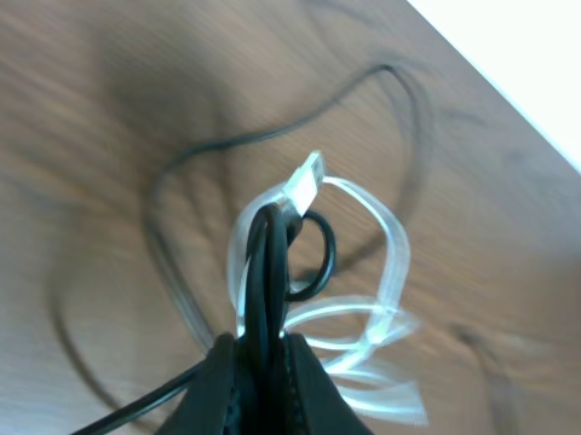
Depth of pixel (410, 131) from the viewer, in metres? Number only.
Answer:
0.403
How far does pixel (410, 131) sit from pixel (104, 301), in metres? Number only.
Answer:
0.323
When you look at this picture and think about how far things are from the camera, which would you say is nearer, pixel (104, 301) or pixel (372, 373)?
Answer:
pixel (104, 301)
